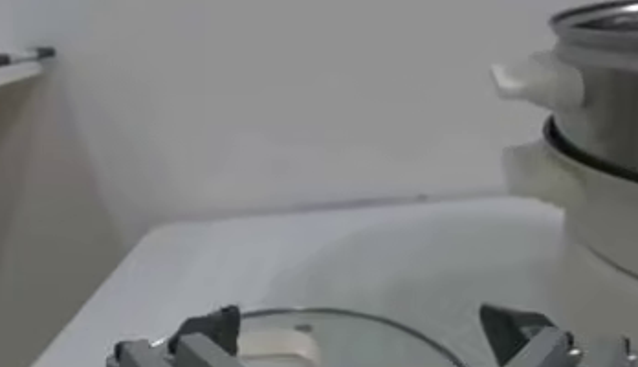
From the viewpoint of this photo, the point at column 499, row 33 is 25 in away.
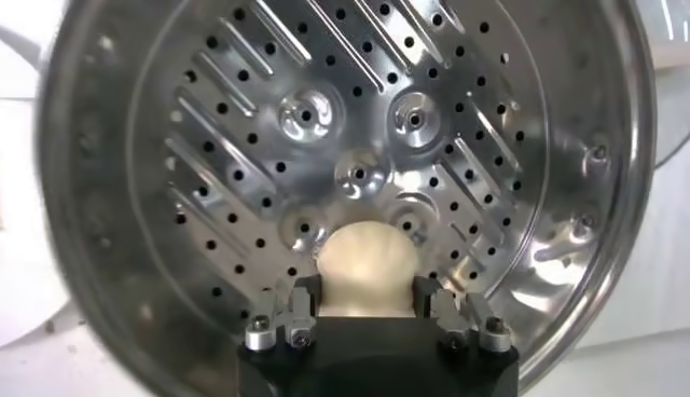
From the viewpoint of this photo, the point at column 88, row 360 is 15 in away.
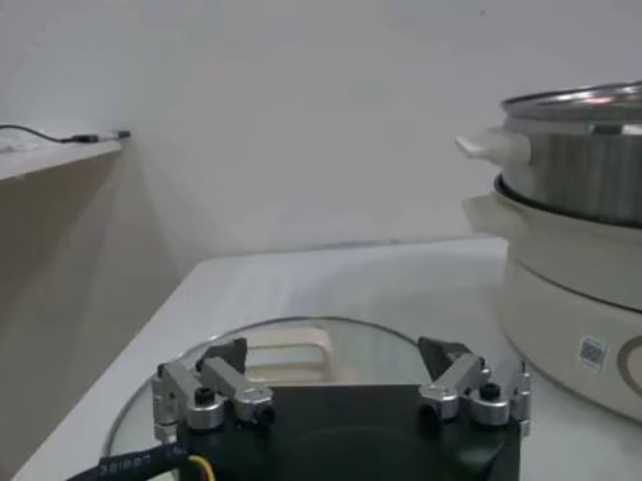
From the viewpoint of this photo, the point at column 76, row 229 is 29 in away.
